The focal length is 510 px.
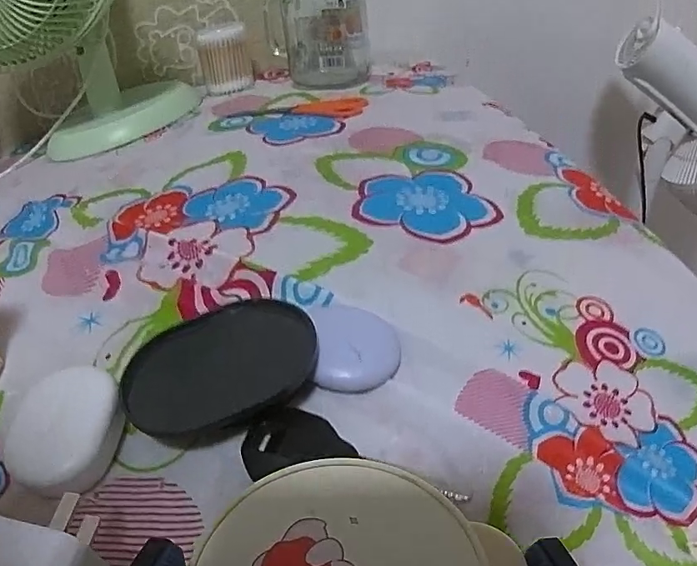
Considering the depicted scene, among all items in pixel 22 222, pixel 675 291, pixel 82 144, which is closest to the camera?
pixel 675 291

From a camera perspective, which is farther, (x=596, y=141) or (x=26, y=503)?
(x=596, y=141)

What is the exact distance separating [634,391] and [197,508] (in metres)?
0.163

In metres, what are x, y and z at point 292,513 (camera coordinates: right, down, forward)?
(-0.014, 0.055, 0.114)

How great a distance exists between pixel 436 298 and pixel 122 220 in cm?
21.1

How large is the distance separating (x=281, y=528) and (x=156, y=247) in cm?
20.5

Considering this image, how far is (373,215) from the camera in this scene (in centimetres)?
27.8

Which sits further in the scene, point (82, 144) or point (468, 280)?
point (82, 144)

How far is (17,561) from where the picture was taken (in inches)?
3.74

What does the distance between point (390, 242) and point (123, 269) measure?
0.464ft

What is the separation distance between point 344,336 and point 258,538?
0.095m

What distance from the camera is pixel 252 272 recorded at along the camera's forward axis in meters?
0.242

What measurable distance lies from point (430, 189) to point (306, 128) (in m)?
0.147

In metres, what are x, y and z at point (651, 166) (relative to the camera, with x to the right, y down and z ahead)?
(0.395, -0.179, 0.593)

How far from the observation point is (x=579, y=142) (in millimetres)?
736

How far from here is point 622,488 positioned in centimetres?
13.8

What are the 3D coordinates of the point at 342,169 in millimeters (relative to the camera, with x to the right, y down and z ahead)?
(-4, -74, 329)

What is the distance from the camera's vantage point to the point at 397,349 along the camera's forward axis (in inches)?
7.41

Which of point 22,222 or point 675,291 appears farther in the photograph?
point 22,222

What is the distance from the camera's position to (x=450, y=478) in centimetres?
14.9

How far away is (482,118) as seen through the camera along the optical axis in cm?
40.3

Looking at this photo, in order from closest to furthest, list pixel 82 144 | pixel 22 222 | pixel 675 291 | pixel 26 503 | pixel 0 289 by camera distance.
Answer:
1. pixel 26 503
2. pixel 675 291
3. pixel 0 289
4. pixel 22 222
5. pixel 82 144

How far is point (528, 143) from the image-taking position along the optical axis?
358 mm
